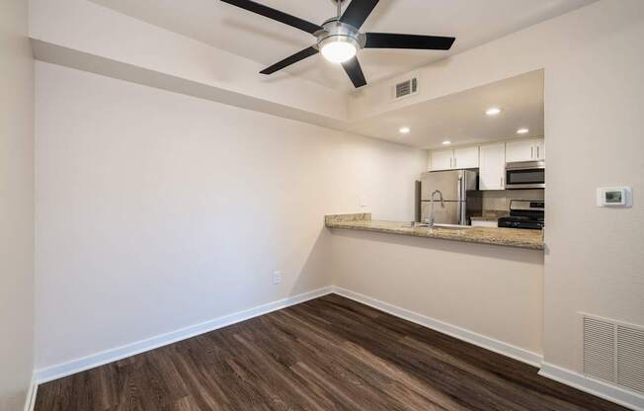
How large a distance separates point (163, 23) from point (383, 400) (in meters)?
2.94

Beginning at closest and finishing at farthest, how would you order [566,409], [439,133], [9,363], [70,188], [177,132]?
1. [9,363]
2. [566,409]
3. [70,188]
4. [177,132]
5. [439,133]

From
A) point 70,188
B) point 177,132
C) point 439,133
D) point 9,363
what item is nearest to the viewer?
point 9,363

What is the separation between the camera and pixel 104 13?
6.12ft

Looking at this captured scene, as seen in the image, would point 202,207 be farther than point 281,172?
No

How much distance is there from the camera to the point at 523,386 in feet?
5.96

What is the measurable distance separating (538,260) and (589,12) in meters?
1.62

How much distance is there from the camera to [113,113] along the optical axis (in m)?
2.12

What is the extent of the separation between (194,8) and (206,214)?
5.21 ft

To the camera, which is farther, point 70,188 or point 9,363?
point 70,188

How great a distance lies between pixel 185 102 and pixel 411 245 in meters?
2.48

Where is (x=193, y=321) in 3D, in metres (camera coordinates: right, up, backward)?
(-1.16, -1.05, -2.53)

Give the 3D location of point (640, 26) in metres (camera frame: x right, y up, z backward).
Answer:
(1.80, 1.01, -1.59)

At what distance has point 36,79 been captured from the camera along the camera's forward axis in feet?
6.07

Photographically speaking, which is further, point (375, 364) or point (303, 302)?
point (303, 302)

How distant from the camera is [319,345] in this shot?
2344mm

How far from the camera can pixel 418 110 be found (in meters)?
2.85

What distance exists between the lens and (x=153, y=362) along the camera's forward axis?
6.96ft

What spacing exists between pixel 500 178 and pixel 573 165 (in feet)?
9.32

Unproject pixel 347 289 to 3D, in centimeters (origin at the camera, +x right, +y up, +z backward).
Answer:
(31, -104, -347)

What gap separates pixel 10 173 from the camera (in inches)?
50.1

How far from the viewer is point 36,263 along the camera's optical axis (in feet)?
6.06

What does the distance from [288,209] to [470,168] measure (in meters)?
3.34
